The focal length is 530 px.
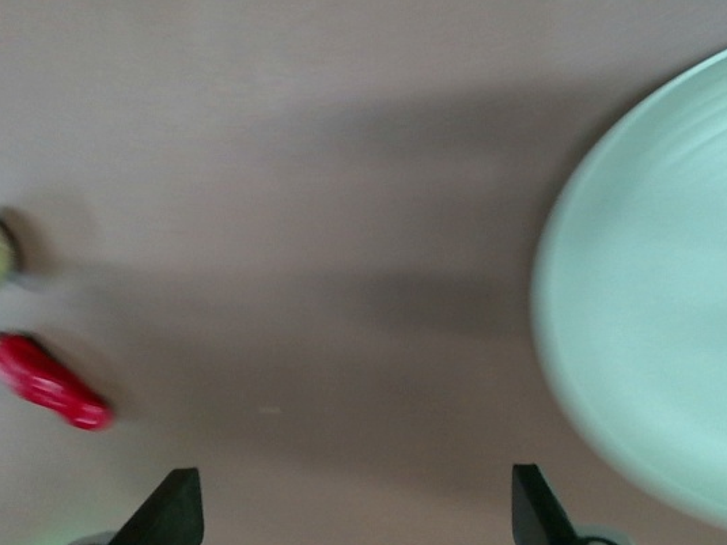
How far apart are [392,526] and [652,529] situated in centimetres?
17.9

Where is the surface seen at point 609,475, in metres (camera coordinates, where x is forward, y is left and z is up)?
(0.292, -0.142, -0.117)

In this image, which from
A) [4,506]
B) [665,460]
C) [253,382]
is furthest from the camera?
[4,506]

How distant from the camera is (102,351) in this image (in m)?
0.483

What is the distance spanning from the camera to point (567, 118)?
24.6 centimetres

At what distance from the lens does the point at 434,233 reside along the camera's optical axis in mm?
297

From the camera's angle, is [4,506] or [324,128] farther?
[4,506]

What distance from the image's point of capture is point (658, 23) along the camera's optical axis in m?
0.218

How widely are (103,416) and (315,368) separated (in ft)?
0.821

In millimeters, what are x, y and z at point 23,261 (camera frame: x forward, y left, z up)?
(495, 311, 10)

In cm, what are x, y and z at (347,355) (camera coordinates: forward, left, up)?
(35.4, 1.1, -5.6)

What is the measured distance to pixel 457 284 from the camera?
0.300 metres

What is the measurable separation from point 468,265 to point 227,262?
0.176 m

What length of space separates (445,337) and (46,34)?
1.160 feet

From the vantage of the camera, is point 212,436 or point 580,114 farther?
point 212,436

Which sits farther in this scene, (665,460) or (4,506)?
(4,506)

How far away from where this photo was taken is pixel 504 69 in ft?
0.830

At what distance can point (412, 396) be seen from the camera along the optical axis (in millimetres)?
339

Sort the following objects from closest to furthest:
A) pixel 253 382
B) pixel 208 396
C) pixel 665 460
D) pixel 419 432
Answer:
pixel 665 460 < pixel 419 432 < pixel 253 382 < pixel 208 396

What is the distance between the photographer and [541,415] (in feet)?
0.986

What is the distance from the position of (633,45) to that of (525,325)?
0.480ft

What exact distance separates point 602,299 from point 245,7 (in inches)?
10.09

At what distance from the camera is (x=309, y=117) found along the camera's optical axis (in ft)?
1.020
